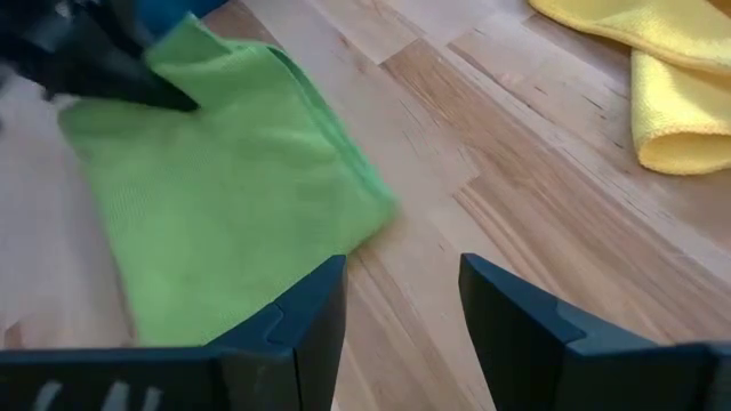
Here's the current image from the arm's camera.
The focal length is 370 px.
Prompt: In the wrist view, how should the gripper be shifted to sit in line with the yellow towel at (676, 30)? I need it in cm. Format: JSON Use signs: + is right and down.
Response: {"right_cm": 15.3, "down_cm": -7.5}

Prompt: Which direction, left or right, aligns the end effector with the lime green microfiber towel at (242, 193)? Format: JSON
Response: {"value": "left"}

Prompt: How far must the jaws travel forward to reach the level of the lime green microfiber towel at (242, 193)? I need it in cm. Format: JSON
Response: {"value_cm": 12.0}

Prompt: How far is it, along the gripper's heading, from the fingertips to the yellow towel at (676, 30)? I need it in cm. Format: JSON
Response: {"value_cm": 12.3}

